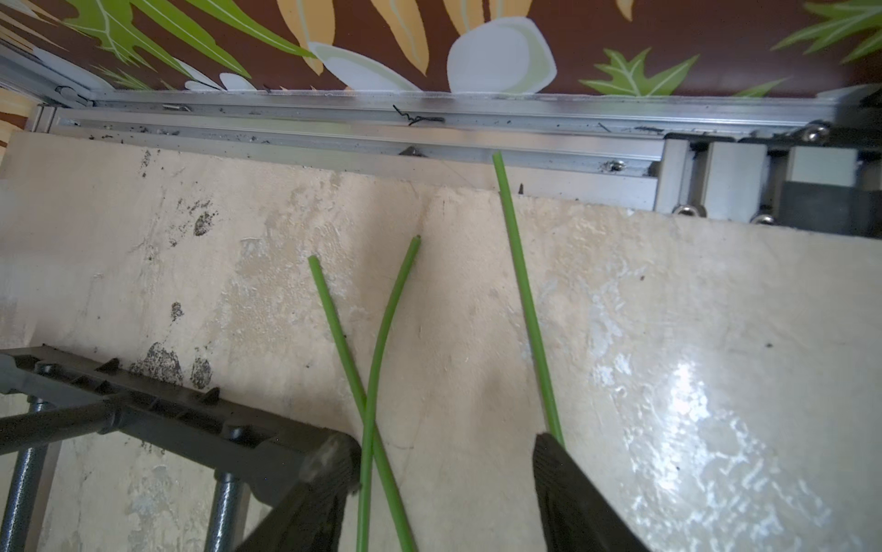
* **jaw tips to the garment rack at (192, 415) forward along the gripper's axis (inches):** 2.3
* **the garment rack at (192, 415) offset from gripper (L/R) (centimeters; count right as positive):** -13.9
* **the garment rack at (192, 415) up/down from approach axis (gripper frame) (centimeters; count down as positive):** 5.4
